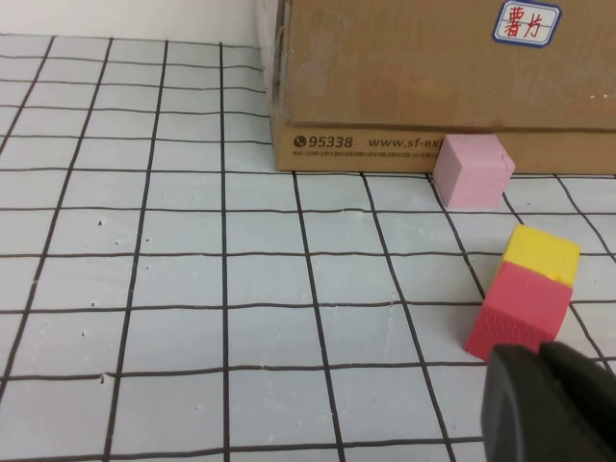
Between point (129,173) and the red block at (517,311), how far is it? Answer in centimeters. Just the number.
25.6

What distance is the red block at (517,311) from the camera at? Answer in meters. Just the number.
0.279

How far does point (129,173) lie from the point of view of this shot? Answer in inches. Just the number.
15.3

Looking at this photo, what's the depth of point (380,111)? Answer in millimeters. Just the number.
374

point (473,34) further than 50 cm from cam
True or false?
False

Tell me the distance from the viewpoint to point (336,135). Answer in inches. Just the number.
15.1

